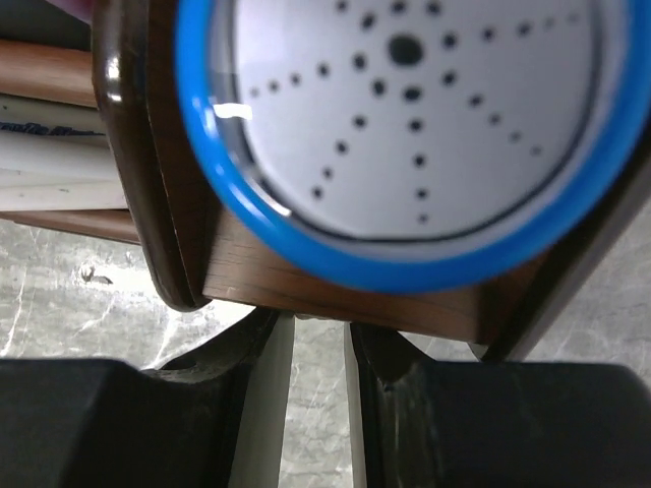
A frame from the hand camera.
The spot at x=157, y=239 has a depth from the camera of 7.7 cm.
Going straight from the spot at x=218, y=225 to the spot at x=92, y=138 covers 5.9 cm.
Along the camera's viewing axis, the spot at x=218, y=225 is 8.6 cm out.
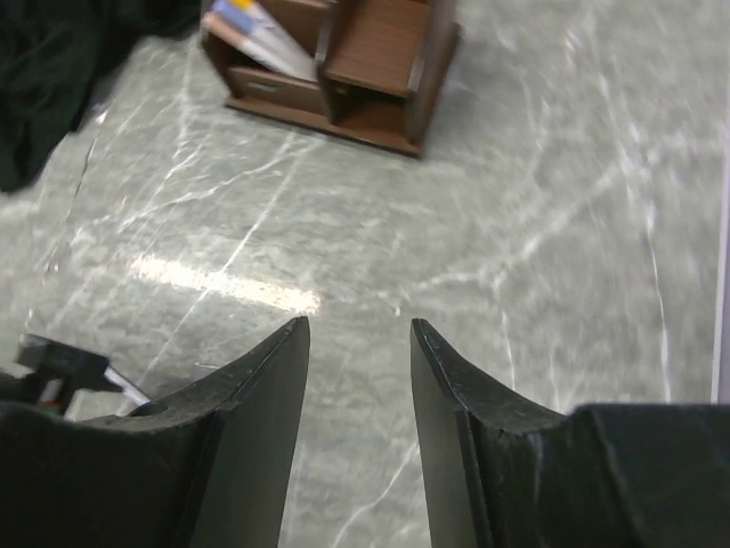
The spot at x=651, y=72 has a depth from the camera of 42.2 cm.
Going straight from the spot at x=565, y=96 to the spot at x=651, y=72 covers 8.6 cm.
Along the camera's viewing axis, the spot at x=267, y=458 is 9.7 cm out.
